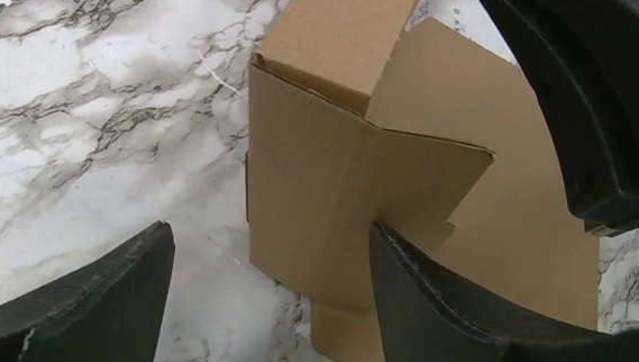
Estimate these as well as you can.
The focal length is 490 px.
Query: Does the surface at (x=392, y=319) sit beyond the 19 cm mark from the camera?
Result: no
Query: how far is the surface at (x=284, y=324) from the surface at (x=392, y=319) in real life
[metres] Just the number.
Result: 0.113
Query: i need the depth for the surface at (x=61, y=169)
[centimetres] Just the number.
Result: 21.1
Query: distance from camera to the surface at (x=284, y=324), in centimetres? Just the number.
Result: 21.9
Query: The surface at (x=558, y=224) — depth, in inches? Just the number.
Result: 11.9
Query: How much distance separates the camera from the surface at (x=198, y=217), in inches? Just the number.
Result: 8.9
